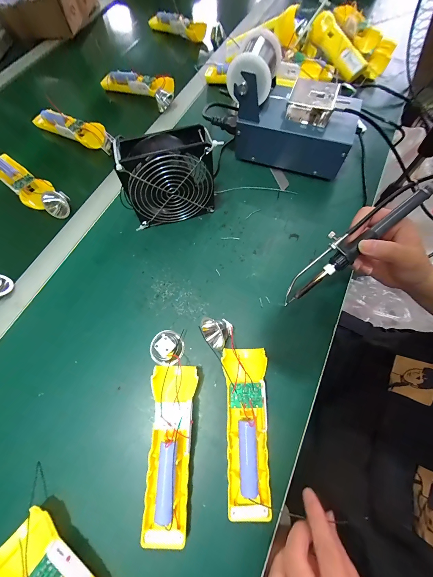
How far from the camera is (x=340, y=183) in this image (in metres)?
0.40

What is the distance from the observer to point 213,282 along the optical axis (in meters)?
0.35

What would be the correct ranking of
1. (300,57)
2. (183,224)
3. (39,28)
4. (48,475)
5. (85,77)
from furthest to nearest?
(85,77) → (39,28) → (300,57) → (183,224) → (48,475)

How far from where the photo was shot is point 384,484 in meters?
0.27

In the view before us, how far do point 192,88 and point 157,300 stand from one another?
18.72 inches

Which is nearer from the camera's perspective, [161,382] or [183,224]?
[161,382]

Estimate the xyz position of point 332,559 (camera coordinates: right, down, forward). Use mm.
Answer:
(89, 207, 181)

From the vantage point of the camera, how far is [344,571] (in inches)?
6.97

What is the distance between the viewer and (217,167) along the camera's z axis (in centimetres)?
42.3

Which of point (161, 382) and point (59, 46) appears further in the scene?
point (59, 46)

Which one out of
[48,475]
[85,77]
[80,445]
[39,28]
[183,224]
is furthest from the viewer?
[85,77]

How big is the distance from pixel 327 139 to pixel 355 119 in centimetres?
6.4

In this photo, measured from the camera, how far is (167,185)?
32.3 centimetres

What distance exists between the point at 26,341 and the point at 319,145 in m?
0.51

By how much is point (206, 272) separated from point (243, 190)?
167 mm

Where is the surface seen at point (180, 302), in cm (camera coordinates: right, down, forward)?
(-5.1, 2.0, 33.8)

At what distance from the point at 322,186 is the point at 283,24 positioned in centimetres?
32.6

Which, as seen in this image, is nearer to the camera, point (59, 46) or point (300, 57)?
point (300, 57)

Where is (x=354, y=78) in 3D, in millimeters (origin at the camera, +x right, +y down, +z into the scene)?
(282, -427, 484)

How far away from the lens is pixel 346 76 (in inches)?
19.62

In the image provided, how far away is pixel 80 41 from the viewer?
0.63 metres

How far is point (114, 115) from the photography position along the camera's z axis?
78.3cm

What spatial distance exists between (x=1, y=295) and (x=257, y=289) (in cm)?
36.5
